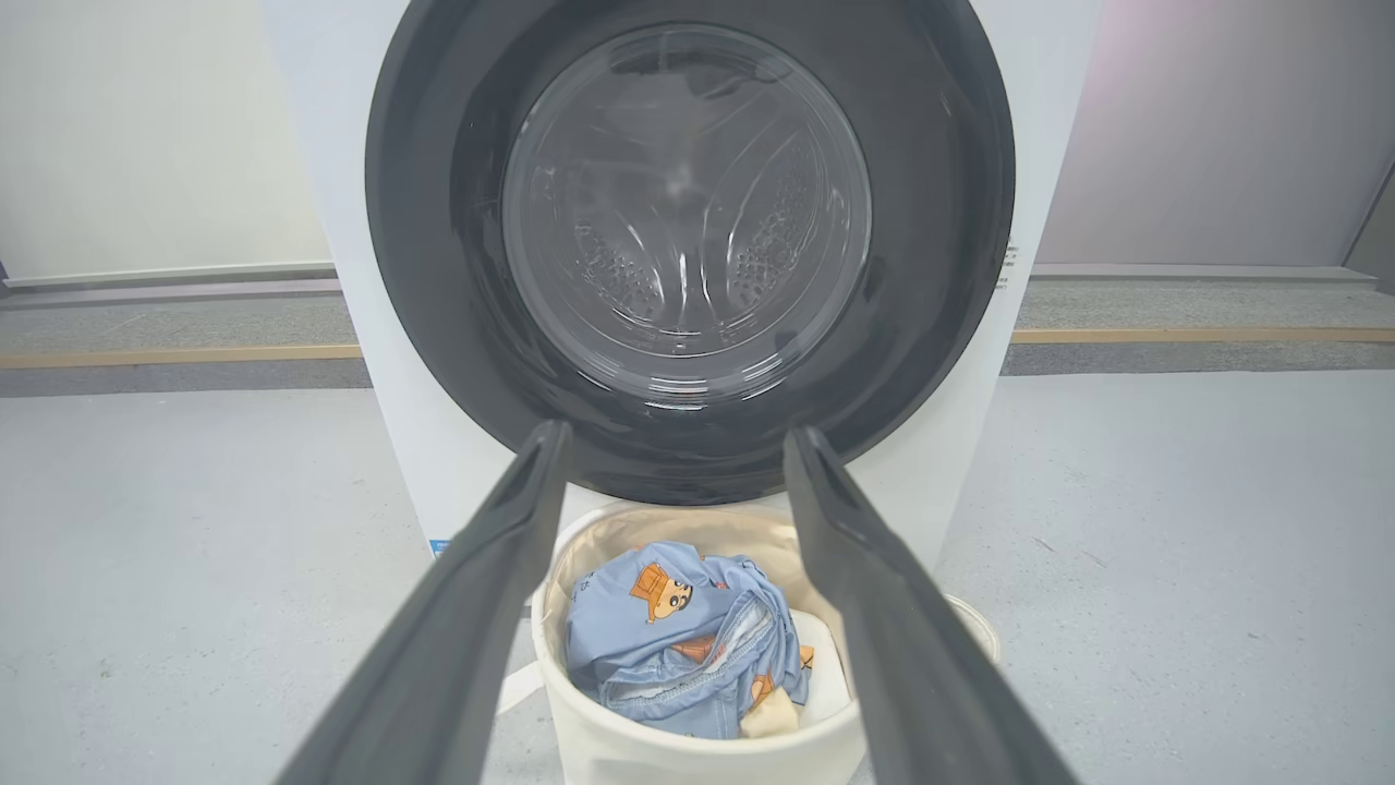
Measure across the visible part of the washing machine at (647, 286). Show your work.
True size ≈ 58.8 cm
Edges: (342, 286), (1024, 286)
Size in pixels = 1024 − 342 = 682 px
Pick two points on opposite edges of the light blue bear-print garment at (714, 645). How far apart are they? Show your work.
True size ≈ 20.3 cm
Edges: (568, 613), (801, 664)
Size in pixels = √((801 − 568)² + (664 − 613)²) = 239 px
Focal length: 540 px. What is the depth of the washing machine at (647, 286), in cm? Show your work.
Distance from the camera = focal length × true size / size in pixels = 540 × 58.8 / 682 = 46.6 cm
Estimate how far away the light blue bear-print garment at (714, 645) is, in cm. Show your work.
Distance from the camera = focal length × true size / size in pixels = 540 × 20.3 / 239 = 45.9 cm
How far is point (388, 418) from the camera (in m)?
0.518
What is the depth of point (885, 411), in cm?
47.3
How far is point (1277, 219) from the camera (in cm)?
138.8
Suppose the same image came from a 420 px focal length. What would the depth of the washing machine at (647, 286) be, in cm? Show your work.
Distance from the camera = focal length × true size / size in pixels = 420 × 58.8 / 682 = 36.2 cm
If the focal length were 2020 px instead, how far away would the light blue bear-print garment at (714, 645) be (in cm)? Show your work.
Distance from the camera = focal length × true size / size in pixels = 2020 × 20.3 / 239 = 171.6 cm
